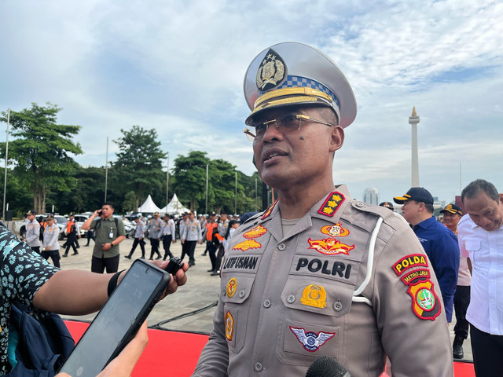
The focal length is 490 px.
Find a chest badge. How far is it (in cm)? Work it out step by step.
Position in the image: (329, 247)
Endpoints: (309, 243), (352, 249)
Span in the image = √((352 − 309)² + (249 − 243)²) = 43 px
Actual span ≈ 7.1 cm
Depth = focal length × actual span ÷ span in the image = 490 × 7.1 ÷ 43 = 80.9 cm
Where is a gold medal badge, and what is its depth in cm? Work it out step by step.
Position in the image: (270, 71)
Endpoints: (263, 91), (277, 53)
Span in the image = √((277 − 263)² + (91 − 53)²) = 40 px
Actual span ≈ 7.4 cm
Depth = focal length × actual span ÷ span in the image = 490 × 7.4 ÷ 40 = 90.7 cm
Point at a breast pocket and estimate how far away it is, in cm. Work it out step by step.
Position in the image: (313, 319)
Endpoints: (302, 364), (324, 279)
Span in the image = √((324 − 302)² + (364 − 279)²) = 88 px
Actual span ≈ 13.5 cm
Depth = focal length × actual span ÷ span in the image = 490 × 13.5 ÷ 88 = 75.2 cm
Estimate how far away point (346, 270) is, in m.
0.77
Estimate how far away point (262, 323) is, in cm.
77.9
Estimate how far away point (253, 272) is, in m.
0.83
